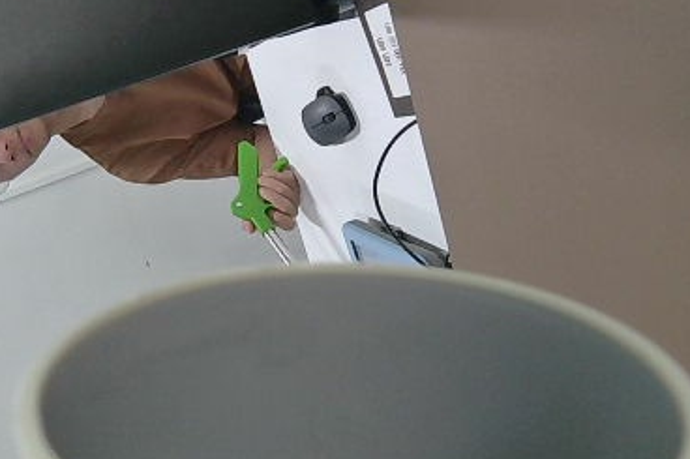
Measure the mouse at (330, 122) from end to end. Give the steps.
Actual size ≈ 6.2 cm
Edges: (315, 97), (342, 141)
Size in pixels = √((342 − 315)² + (141 − 97)²) = 52 px
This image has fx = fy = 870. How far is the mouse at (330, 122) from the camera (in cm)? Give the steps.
Distance = focal length × actual size / size in pixels = 870 × 6.2 / 52 = 103.7 cm
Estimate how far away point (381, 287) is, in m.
0.147
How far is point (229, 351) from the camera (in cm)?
14.7
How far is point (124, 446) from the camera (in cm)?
13.5
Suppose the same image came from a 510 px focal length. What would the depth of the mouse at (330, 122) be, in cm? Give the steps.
Distance = focal length × actual size / size in pixels = 510 × 6.2 / 52 = 60.8 cm
